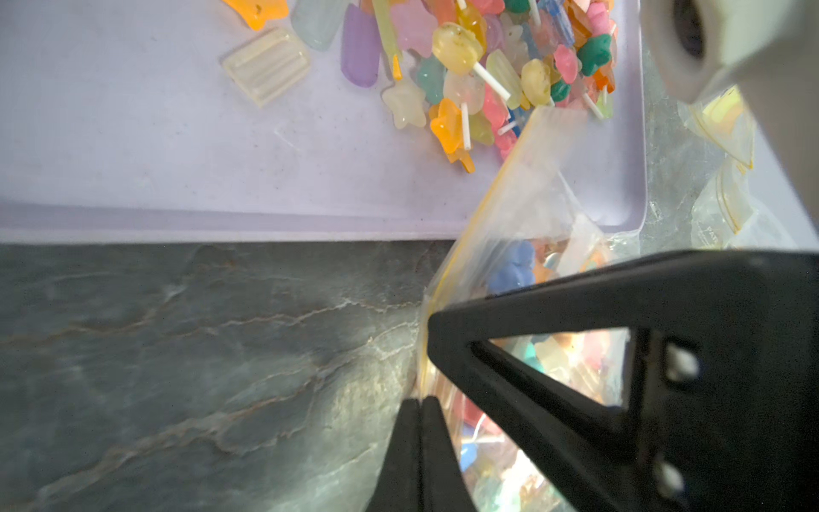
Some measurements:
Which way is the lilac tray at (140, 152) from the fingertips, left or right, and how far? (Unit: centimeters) 7.6 centimeters to the left
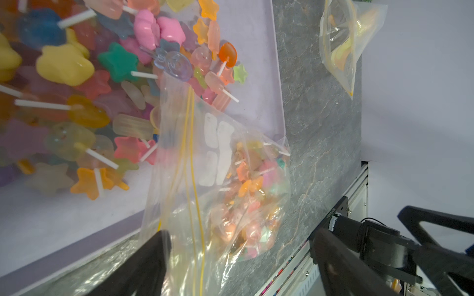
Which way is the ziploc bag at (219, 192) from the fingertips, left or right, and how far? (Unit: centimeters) 2.0 centimeters to the left
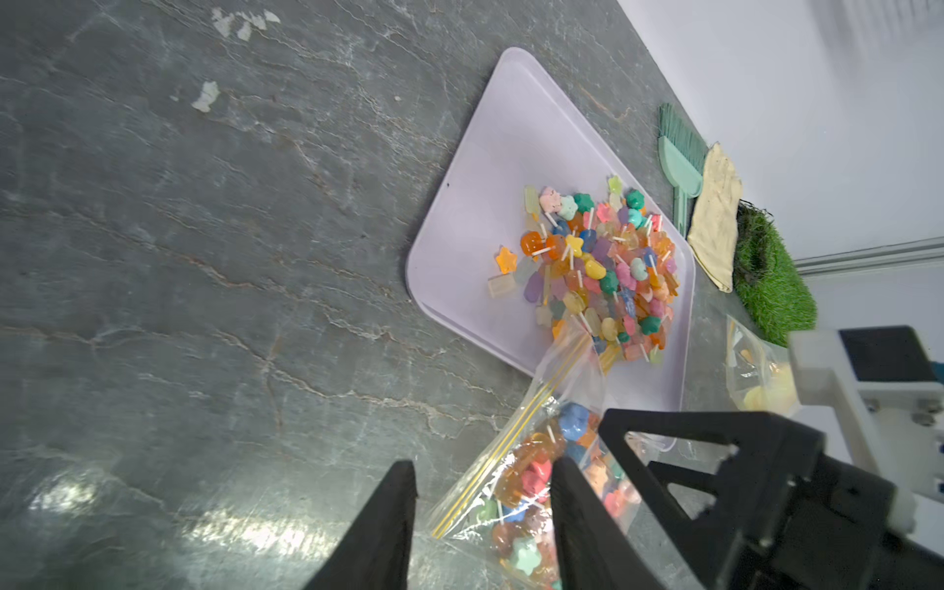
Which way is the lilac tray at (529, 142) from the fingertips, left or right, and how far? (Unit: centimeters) 5.3 centimeters to the right
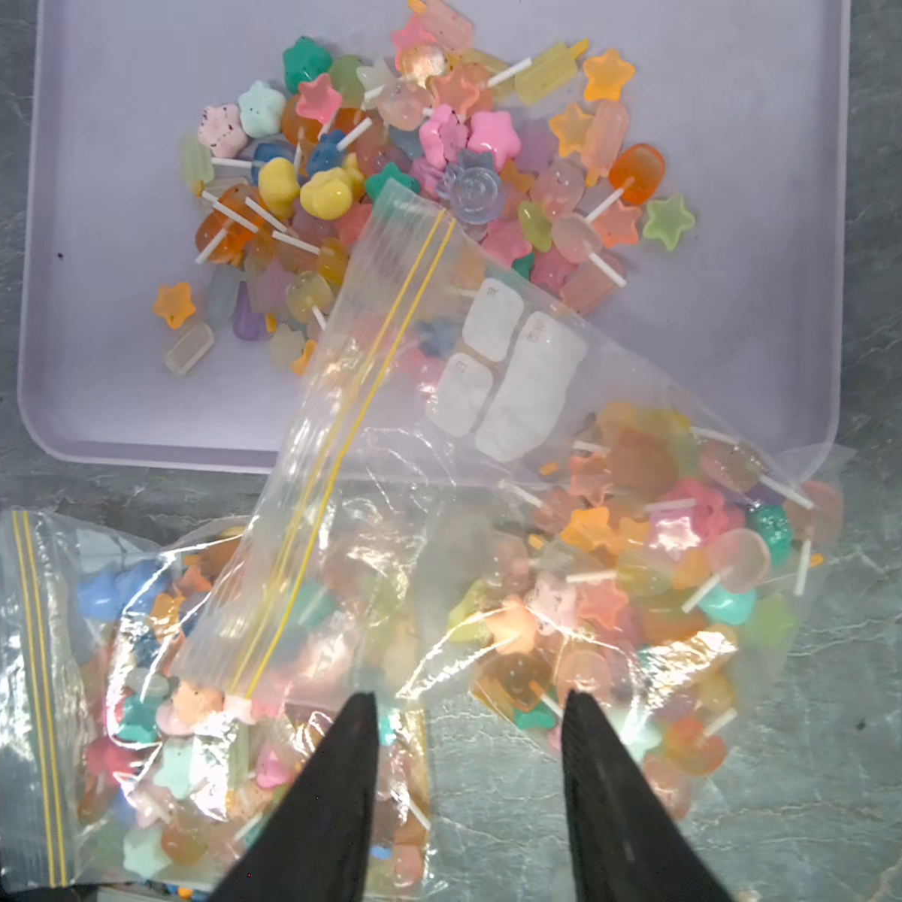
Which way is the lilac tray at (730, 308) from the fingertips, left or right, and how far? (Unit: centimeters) 11.6 centimeters to the right
